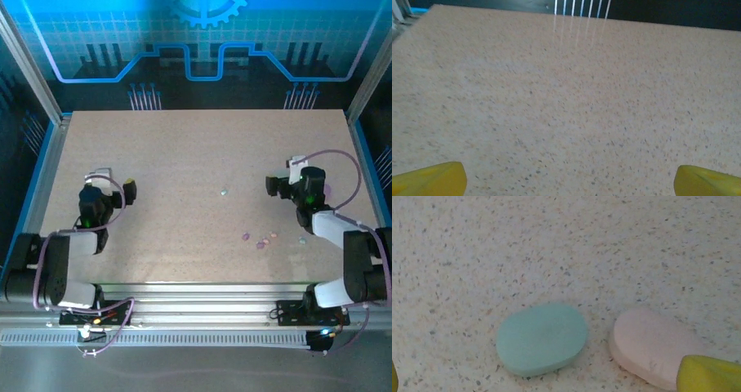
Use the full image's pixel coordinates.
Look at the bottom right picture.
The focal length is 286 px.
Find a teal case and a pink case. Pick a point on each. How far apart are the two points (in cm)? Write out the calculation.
Teal case: at (542, 338), depth ~ 17.9 cm
Pink case: at (653, 347), depth ~ 17.6 cm
Gap in the image plane ~ 6.9 cm
Depth gap = 17.9 - 17.6 = 0.3 cm
Distance = sqrt(gap in the image plane**2 + depth gap**2) = sqrt(6.9**2 + 0.3**2) = 6.9 cm
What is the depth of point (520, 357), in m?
0.17
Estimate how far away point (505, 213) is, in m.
0.28
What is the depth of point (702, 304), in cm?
22.1
